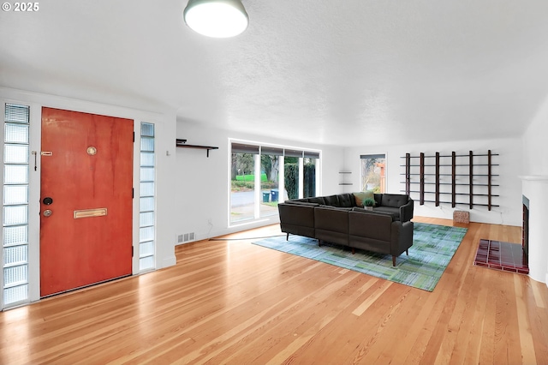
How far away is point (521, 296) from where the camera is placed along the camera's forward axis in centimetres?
301

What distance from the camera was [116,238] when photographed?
3479 millimetres

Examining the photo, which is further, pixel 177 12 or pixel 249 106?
pixel 249 106

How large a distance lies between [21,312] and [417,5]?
13.9ft

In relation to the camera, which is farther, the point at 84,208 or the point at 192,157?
the point at 192,157

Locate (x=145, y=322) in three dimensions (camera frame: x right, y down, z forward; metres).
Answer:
(-1.23, 1.33, 2.50)

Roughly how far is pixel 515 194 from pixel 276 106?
7281mm

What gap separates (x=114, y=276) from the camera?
3.47 m

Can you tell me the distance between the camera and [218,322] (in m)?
2.50

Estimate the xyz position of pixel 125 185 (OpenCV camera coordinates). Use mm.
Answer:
(-2006, 40, 3545)

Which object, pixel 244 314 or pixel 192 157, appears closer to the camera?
pixel 244 314

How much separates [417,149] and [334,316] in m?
7.42

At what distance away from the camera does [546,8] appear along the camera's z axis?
4.89 feet

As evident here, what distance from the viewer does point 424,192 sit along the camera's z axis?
8.27 m

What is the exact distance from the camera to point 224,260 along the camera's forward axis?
14.1 feet

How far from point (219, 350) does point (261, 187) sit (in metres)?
5.00

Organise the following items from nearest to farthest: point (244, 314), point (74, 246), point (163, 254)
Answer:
point (244, 314)
point (74, 246)
point (163, 254)

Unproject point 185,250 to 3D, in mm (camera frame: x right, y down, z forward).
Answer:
(-1610, 1237, 4770)

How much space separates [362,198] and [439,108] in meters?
3.99

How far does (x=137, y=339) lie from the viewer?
2.24 metres

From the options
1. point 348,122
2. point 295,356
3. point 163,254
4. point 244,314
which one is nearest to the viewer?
point 295,356

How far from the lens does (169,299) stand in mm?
2957

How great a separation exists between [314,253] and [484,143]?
20.6 ft
